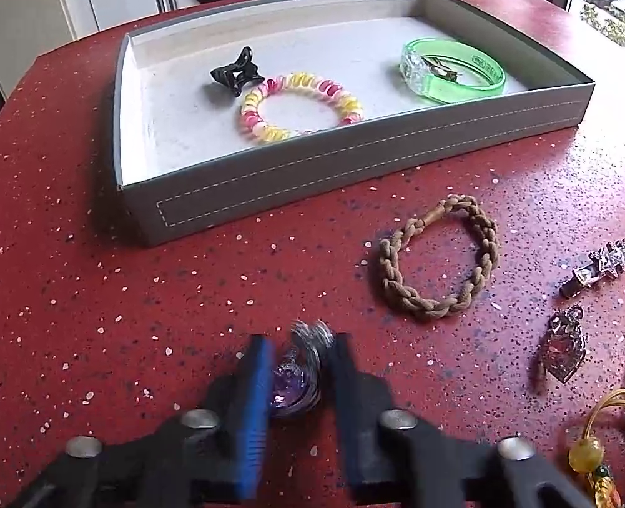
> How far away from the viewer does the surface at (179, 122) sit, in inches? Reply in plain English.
About 8.6 inches from the camera.
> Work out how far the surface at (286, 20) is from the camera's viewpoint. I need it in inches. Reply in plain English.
That's 11.6 inches.
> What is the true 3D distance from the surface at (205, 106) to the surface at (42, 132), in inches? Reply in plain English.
Roughly 5.8 inches.
